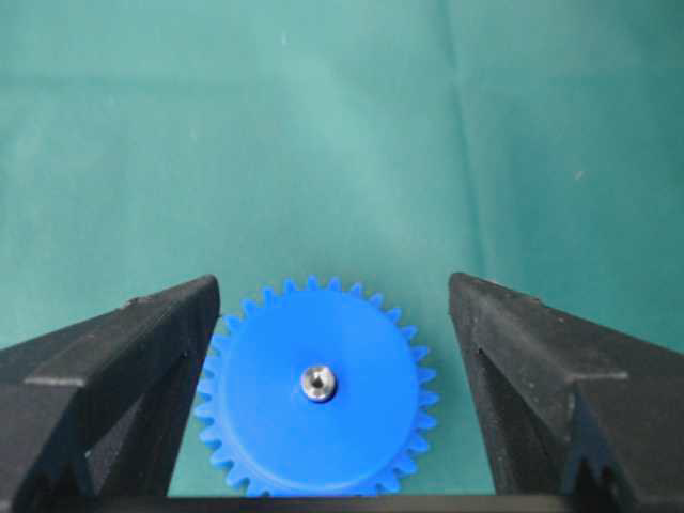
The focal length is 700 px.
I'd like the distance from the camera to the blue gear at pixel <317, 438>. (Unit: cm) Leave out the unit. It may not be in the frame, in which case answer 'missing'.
25.0
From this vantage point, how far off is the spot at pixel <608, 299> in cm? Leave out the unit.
31.8
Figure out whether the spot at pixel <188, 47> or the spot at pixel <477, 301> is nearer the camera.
spot at pixel <477, 301>
